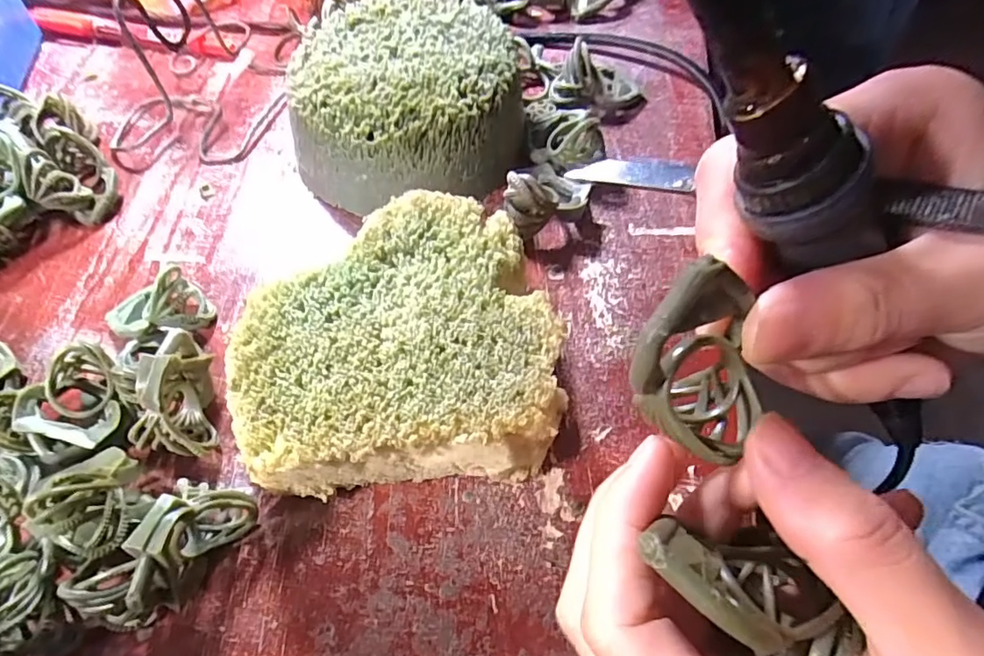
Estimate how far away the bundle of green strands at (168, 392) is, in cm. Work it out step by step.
Edges: (173, 328), (174, 453)
Real size: about 4.5 cm
Size in the image = sqrt((174 - 173)^2 + (453 - 328)^2) = 125 px
Focal length: about 520 px
Distance = focal length * real size / size in the image = 520 * 4.5 / 125 = 18.7 cm
